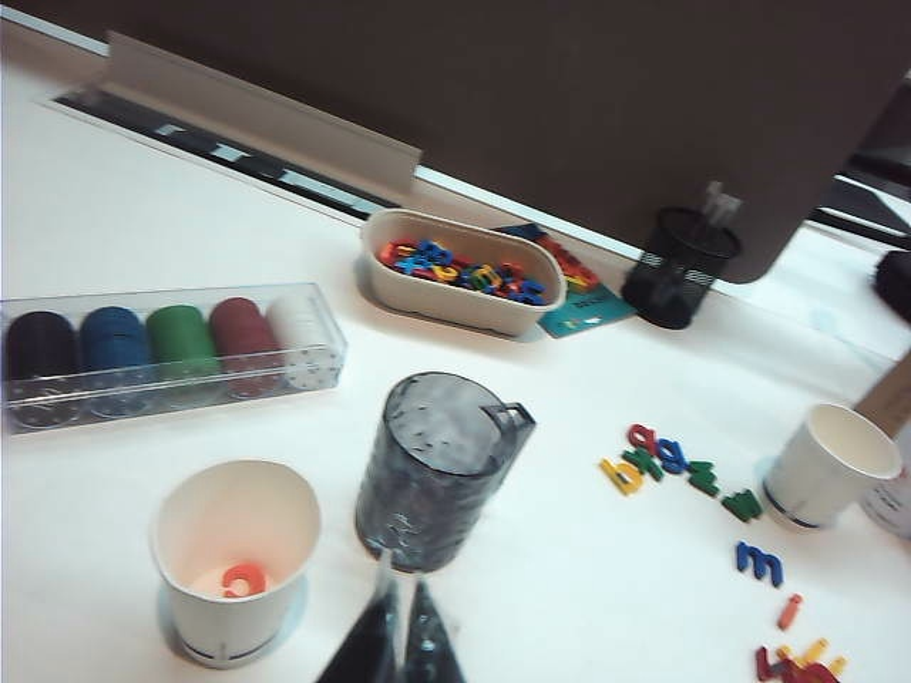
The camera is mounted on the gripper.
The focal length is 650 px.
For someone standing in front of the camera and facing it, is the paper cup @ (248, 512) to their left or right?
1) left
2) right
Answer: 2) right
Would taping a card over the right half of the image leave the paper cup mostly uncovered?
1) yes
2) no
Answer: 1) yes
